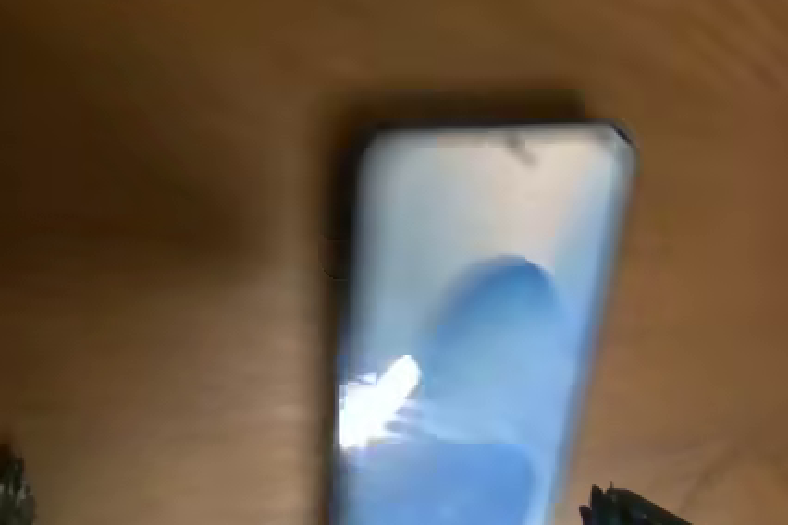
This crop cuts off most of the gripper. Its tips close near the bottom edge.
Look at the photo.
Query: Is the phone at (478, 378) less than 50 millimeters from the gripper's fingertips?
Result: no
